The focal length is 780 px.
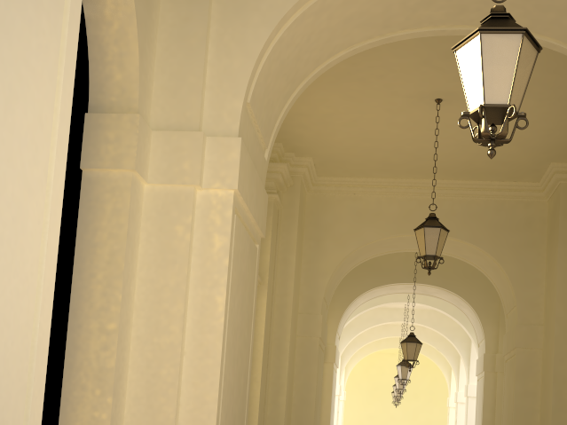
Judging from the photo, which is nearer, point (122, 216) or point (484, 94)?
point (484, 94)

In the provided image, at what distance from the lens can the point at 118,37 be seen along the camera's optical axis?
621 centimetres

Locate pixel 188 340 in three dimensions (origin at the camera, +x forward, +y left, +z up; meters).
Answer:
(6.02, 0.74, -0.99)

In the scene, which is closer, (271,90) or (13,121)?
(13,121)

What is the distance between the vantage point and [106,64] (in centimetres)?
625

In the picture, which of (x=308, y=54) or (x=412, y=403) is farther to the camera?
(x=412, y=403)

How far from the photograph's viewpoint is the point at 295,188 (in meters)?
14.2

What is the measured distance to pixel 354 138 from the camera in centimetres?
1320

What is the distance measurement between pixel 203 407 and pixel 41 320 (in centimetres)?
319

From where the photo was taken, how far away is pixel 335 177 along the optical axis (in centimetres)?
1502

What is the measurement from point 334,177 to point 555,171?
3921mm

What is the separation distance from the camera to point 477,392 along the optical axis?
62.7 feet

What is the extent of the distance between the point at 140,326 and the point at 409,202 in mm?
9640

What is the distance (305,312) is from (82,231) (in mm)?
8985

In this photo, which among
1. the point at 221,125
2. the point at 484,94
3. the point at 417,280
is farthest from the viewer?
the point at 417,280

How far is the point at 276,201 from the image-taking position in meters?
13.5

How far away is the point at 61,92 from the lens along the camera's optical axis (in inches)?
122

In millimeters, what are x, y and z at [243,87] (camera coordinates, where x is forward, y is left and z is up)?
(6568, 320, 977)

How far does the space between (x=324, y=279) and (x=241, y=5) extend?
335 inches

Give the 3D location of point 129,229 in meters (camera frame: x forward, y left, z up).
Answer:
(5.98, 1.16, -0.13)

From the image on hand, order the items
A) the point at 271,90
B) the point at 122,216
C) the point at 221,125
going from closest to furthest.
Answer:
the point at 122,216 < the point at 221,125 < the point at 271,90

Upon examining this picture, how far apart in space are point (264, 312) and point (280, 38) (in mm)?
6707

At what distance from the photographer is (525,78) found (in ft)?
15.1
